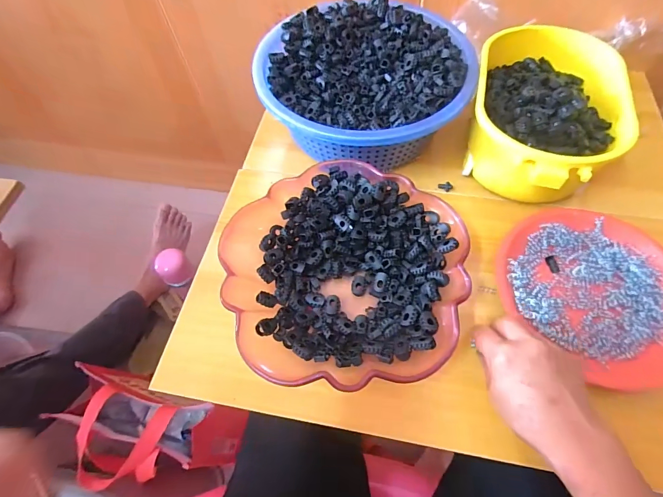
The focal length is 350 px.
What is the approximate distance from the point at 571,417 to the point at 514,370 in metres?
0.046

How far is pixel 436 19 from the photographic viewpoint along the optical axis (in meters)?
0.475

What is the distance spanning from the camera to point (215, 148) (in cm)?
83.6

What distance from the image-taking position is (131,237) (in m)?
1.304

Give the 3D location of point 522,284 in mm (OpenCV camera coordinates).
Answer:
(210, 40, 382)

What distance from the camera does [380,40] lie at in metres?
0.451

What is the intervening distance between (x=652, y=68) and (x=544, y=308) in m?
0.478

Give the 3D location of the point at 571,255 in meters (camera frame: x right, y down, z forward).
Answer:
(0.276, 0.007, 0.398)

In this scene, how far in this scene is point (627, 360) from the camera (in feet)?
1.103

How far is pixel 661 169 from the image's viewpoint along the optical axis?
46.1 cm

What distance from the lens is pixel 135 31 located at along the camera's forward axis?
67.9 centimetres

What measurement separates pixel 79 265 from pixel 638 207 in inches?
55.87

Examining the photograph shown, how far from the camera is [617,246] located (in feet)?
1.284

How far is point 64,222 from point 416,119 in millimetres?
1226

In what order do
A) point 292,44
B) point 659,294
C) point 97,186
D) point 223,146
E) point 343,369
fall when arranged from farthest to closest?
point 97,186
point 223,146
point 292,44
point 659,294
point 343,369

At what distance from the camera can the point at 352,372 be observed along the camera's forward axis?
12.70 inches

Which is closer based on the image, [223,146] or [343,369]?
[343,369]

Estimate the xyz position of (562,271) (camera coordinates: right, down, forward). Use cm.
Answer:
(26.1, 2.6, 39.2)

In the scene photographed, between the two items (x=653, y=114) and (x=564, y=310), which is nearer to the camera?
(x=564, y=310)

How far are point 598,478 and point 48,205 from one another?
1432mm

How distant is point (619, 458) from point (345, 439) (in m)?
0.282

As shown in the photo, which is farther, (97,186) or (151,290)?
(97,186)

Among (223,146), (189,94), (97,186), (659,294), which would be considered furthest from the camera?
(97,186)
